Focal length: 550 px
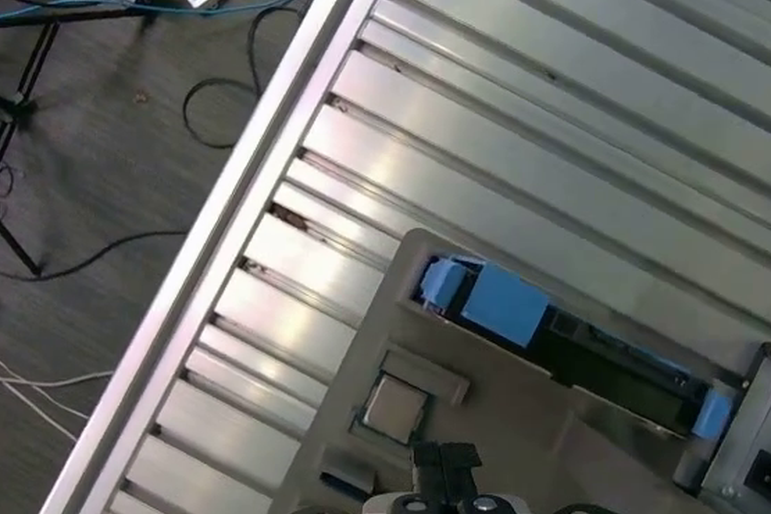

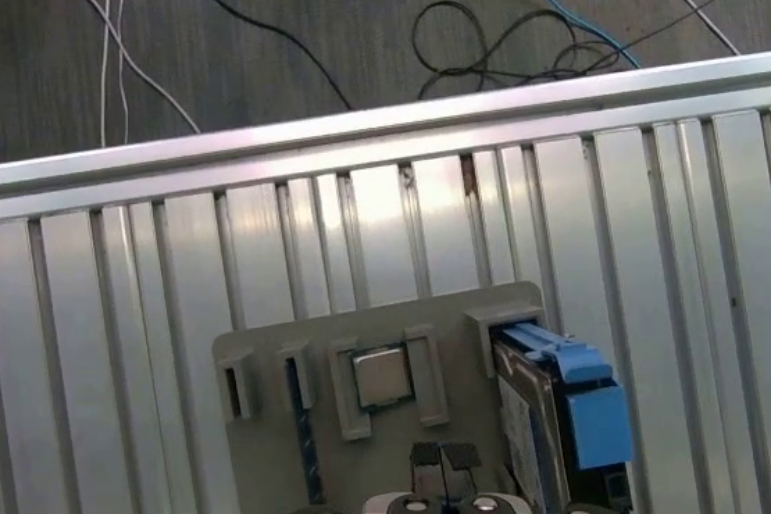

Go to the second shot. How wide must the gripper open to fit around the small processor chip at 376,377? I'd put it at 3.1 centimeters.
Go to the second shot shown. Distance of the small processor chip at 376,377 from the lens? Depth: 33.2 centimeters.
